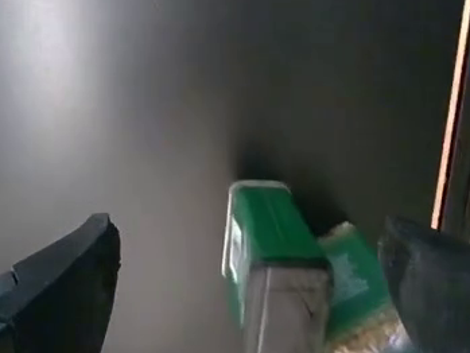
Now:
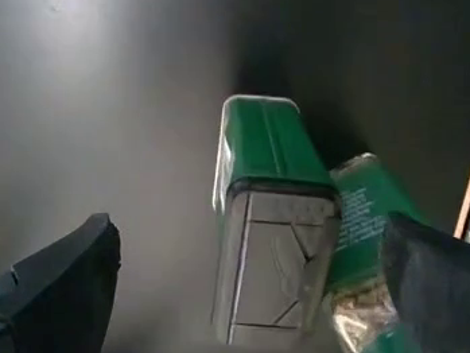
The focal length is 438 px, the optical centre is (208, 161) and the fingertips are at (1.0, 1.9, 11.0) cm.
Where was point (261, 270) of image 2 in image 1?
[278, 326]
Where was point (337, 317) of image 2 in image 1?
out of view
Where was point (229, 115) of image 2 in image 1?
[236, 200]
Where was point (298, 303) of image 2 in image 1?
[306, 349]
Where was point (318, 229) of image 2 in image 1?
[317, 292]
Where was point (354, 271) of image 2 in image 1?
[345, 322]
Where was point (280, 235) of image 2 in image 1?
[290, 299]
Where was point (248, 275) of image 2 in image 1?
[268, 330]
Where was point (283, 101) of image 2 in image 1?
[277, 185]
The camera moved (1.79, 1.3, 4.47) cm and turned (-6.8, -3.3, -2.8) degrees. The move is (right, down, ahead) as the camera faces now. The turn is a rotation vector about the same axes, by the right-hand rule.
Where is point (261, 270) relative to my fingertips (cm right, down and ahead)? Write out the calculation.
Same point in image 1: (278, 326)
Lens distortion: small
Corrected for the turn = (278, 326) rotated by (6.8, 3.3, 2.8) degrees = (294, 274)
Disparity in x = 294 - 261 = 33 px
Pixels from centre = 294 - 208 = 86 px
Depth = (focal length × move right - pixels from centre × move ahead) / disparity = (438 × 1.79 - 86 × 4.47) / 33 = (784.02 - 384.42) / 33 = 399.6 / 33 = 12.1 cm
Right of the camera = (x - centre x) × depth / focal length = (261 - 208) × 12.1 / 438 = 1.5 cm
Down from the camera = (y - centre y) × depth / focal length = (270 - 161) × 12.1 / 438 = 3.0 cm
Offset = (right, down, depth) - fingertips = (1.5, 3.0, 12.1) - (1.0, 1.9, 11.0) = (0.5, 1.1, 1.1) cm
If I closed now, would that point be between the fingertips? maybe
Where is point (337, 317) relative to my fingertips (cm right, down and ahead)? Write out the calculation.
Same point in image 1: out of view, so can't triangulate
Estimated depth ≈ 13.5 cm
Right of the camera = (x - centre x) × depth / focal length = (337 - 208) × 13.5 / 438 = 4.0 cm
Down from the camera = (y - centre y) × depth / focal length = (317 - 161) × 13.5 / 438 = 4.8 cm
Offset = (right, down, depth) - fingertips = (4.0, 4.8, 13.5) - (1.0, 1.9, 11.0) = (3.0, 2.9, 2.5) cm
If I closed now, would that point be between the fingertips? no
